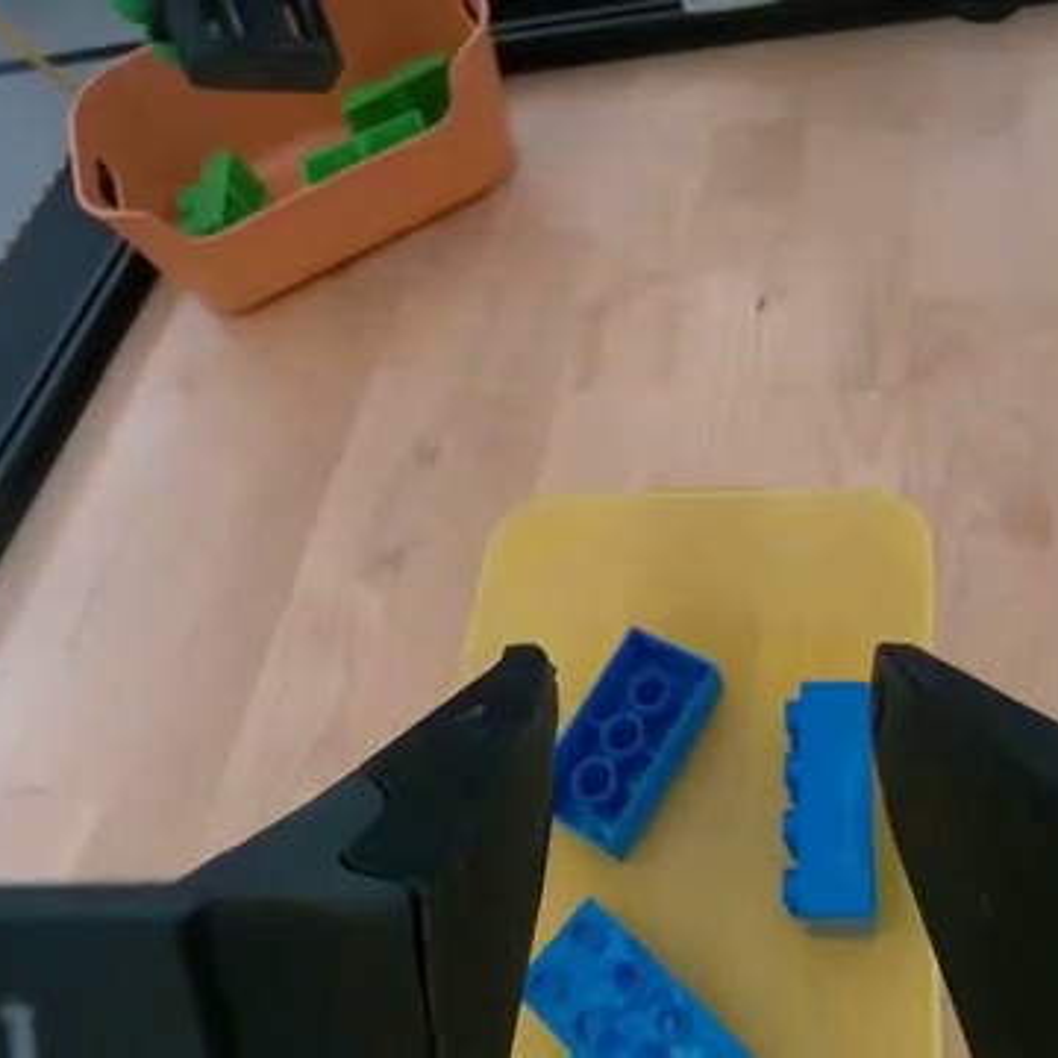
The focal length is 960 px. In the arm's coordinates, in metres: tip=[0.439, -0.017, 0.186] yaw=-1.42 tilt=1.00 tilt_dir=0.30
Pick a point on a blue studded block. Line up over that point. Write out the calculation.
Blue studded block: at (830, 886)
Going straight down, the gripper lands at: (820, 1005)
Offset right in the picture ≈ 0.006 m
Offset up in the picture ≈ 0.021 m
Picture right, in the arm's axes = (cos(yaw), sin(yaw)) = (cos(-1.42), sin(-1.42)) = (0.150, -0.989)
Picture up, in the arm's axes = (-sin(yaw), cos(yaw)) = (0.989, 0.150)
Move = offset right * picture right + offset up * picture up = 0.006 * (0.150, -0.989) + 0.021 * (0.989, 0.150) = (0.022, -0.003) m
Target = tip + move = (0.439, -0.017) + (0.022, -0.003) = (0.461, -0.020) m
Distance to move = sqrt(0.022^2 + (-0.003)^2) = 0.022 m
Lined up to begin with (within 0.02 m)? 0.022 >= 0.02, so no
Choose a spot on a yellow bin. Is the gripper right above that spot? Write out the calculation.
Yellow bin: at (777, 577)
Going straight down, the gripper lands at: (820, 1005)
Offset right in the picture ≈ 0.001 m
Offset up in the picture ≈ 0.116 m
Picture right, in the arm's axes = (cos(yaw), sin(yaw)) = (cos(-1.42), sin(-1.42)) = (0.150, -0.989)
Picture up, in the arm's axes = (-sin(yaw), cos(yaw)) = (0.989, 0.150)
Move = offset right * picture right + offset up * picture up = 0.001 * (0.150, -0.989) + 0.116 * (0.989, 0.150) = (0.115, 0.016) m
Target = tip + move = (0.439, -0.017) + (0.115, 0.016) = (0.554, -0.001) m
Distance to move = sqrt(0.115^2 + 0.016^2) = 0.116 m
Lined up (within 0.02 m)? 0.116 >= 0.02, so no
